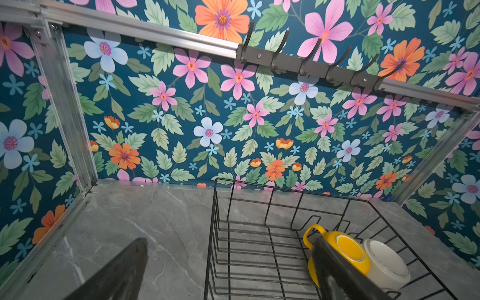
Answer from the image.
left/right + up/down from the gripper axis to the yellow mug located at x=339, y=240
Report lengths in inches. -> Move 8.7 in right and 8.2 in down.
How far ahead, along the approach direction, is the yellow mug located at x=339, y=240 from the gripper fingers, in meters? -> 0.160 m ahead.
